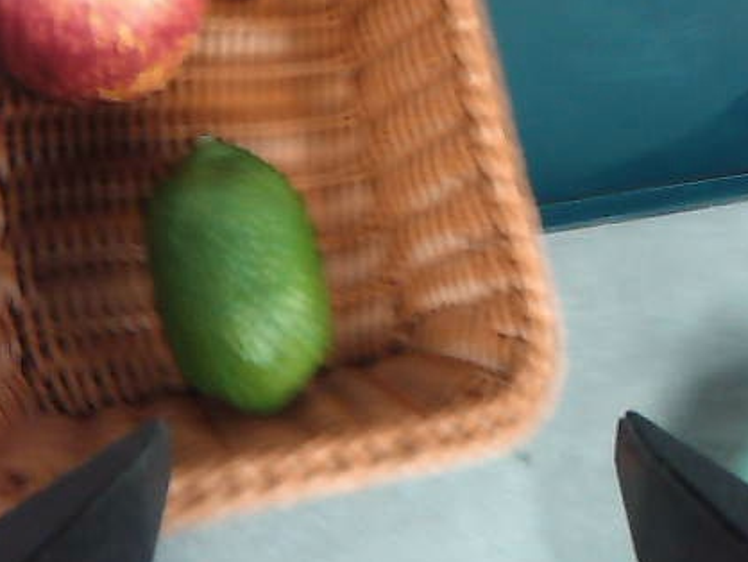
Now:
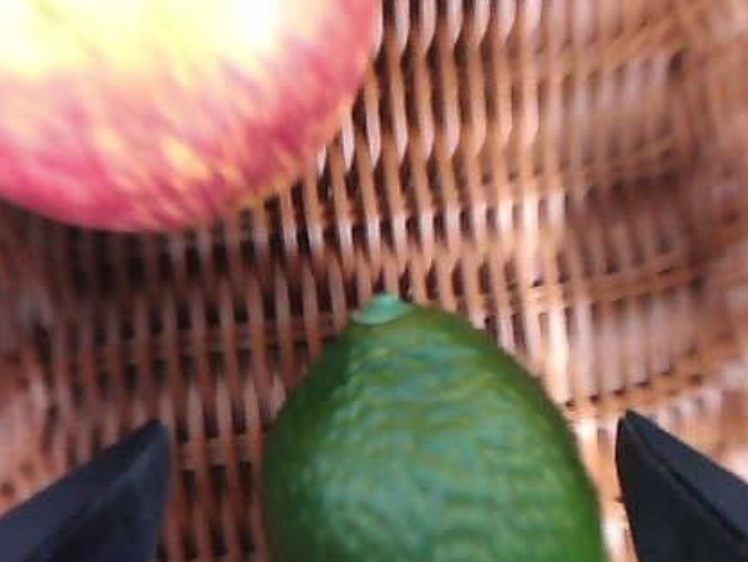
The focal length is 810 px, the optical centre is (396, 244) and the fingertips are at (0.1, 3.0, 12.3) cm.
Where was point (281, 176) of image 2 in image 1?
[161, 63]
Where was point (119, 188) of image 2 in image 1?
[95, 47]
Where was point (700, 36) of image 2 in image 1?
[363, 56]
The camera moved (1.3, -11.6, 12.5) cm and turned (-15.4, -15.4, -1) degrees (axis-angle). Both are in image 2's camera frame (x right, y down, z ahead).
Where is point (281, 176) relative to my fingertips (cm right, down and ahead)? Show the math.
Same point in image 1: (161, 63)
Lens distortion: small
With the camera's turn undone = (161, 63) rotated by (15.4, 15.4, 1) degrees = (380, -177)
Disparity in y = -177 - 176 = -353 px
Pixels from centre = -177 - 244 = -421 px
Depth = (focal length * move down - pixels from centre * move ahead) / disparity = (810 * (-11.6) - (-421) * 12.5) / (-353) = (-9396 - (-5262.5)) / (-353) = -4133.5 / (-353) = 11.7 cm
Right of the camera = (x - centre x) * depth / focal length = (281 - 396) * 11.7 / 810 = -1.7 cm
Down from the camera = (y - centre y) * depth / focal length = (176 - 244) * 11.7 / 810 = -1.0 cm
From the fingertips = (right, down, depth) - fingertips = (-1.7, -1.0, 11.7) - (0.1, 3.0, 12.3) = (-1.8, -4.0, -0.6) cm
If I closed now, would that point be between the fingertips? no
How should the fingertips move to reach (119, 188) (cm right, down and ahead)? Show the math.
Same point in image 1: (95, 47)
Lens distortion: small
With the camera's turn undone = (95, 47) rotated by (15.4, 15.4, 1) degrees = (313, -189)
Disparity in y = -189 - 188 = -377 px
Pixels from centre = -189 - 244 = -433 px
Depth = (focal length * move down - pixels from centre * move ahead) / disparity = (810 * (-11.6) - (-433) * 12.5) / (-377) = (-9396 - (-5412.5)) / (-377) = -3983.5 / (-377) = 10.6 cm
Right of the camera = (x - centre x) * depth / focal length = (119 - 396) * 10.6 / 810 = -3.6 cm
Down from the camera = (y - centre y) * depth / focal length = (188 - 244) * 10.6 / 810 = -0.7 cm
From the fingertips = (right, down, depth) - fingertips = (-3.6, -0.7, 10.6) - (0.1, 3.0, 12.3) = (-3.7, -3.7, -1.7) cm
If I closed now, would that point be between the fingertips? no
